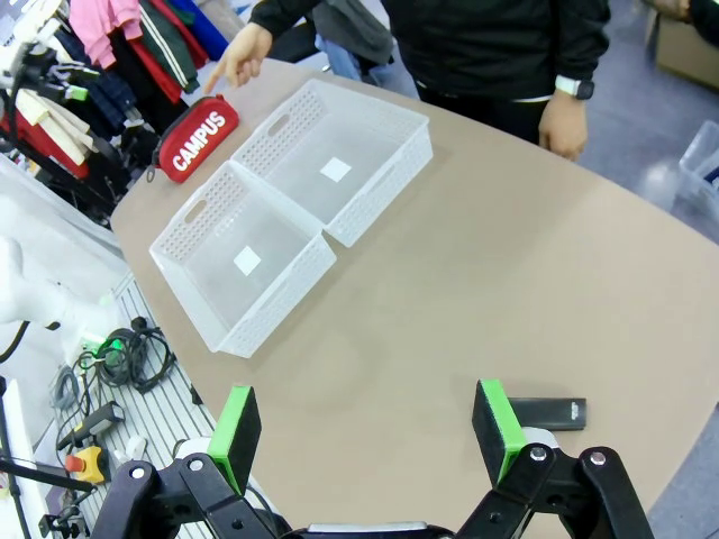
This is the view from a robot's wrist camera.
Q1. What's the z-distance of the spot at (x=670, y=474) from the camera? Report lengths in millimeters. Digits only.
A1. 295

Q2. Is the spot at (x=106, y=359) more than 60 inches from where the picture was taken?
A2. Nope.

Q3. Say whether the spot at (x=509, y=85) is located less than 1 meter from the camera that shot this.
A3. Yep.

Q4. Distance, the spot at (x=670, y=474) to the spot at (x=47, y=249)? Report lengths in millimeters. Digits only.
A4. 2229

